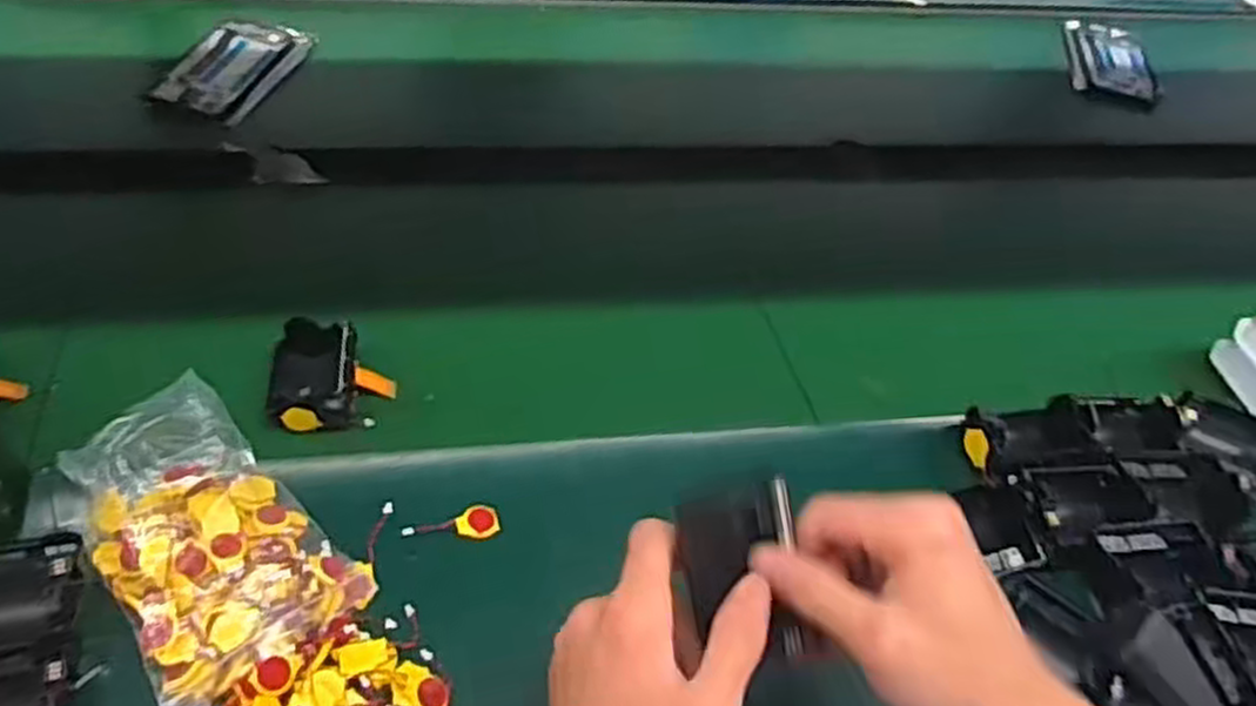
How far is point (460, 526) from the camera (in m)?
0.514
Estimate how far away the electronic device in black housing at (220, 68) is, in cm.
87.8
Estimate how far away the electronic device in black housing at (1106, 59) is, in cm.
108.4
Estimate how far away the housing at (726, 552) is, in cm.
38.6
